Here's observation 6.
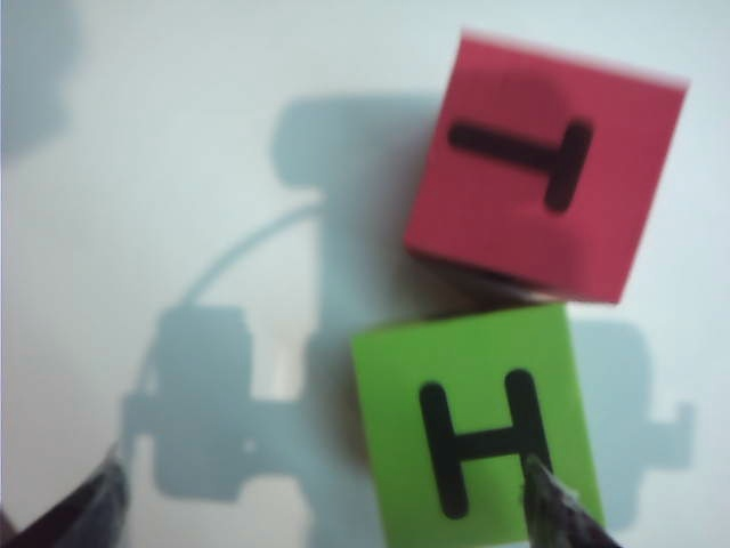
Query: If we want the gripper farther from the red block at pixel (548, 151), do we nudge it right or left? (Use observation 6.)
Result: Left
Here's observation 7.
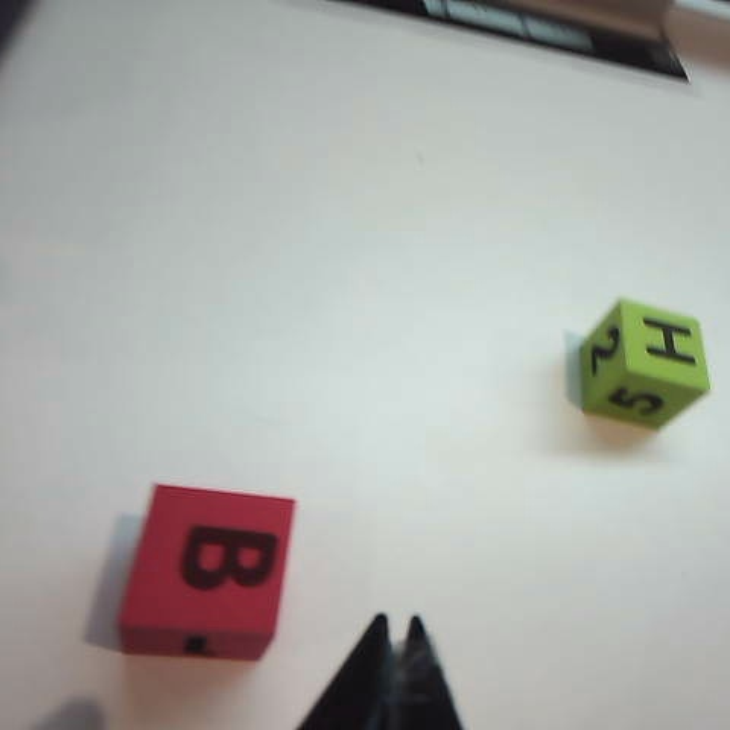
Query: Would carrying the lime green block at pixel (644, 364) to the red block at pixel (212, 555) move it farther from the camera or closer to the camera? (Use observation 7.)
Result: Closer
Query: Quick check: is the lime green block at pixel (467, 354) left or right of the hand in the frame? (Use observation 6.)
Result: Right
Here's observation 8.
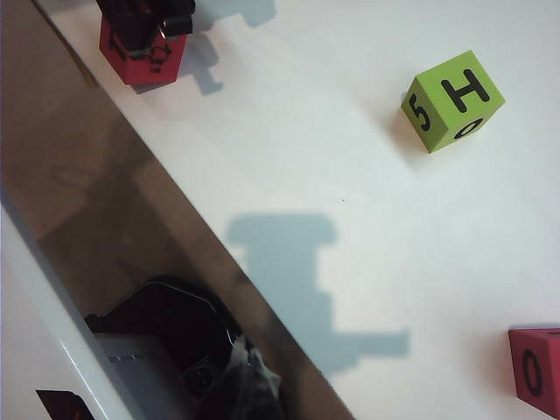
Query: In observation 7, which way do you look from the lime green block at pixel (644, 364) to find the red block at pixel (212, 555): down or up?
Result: Down
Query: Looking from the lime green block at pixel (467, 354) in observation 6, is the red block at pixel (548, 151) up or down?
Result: Up
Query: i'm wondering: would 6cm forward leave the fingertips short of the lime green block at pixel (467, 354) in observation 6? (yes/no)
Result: No
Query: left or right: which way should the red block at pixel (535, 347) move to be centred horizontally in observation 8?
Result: Left
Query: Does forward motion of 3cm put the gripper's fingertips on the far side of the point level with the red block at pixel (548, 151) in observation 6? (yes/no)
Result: No
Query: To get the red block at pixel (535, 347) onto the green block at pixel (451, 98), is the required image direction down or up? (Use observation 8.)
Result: Up
